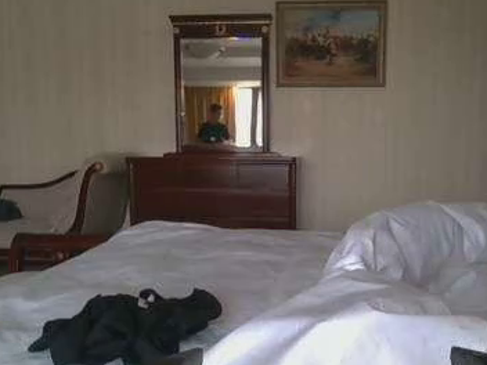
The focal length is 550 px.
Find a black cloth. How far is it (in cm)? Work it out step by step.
Position in the image: (132, 329)
Edge pixels: (43, 329), (201, 329)
Span in pixels = 201 − 43 = 158 px
Real span ≈ 26.6 cm
Distance from the camera = focal length × real span / span in pixels = 550 × 26.6 / 158 = 92.6 cm
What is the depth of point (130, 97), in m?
4.084
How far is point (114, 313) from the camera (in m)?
0.893
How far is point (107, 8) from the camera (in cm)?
399.2
